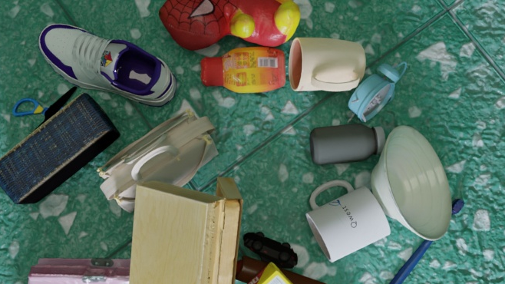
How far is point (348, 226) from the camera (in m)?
1.044
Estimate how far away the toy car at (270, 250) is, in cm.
110.3
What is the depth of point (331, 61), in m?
1.050
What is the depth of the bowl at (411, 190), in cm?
106.5
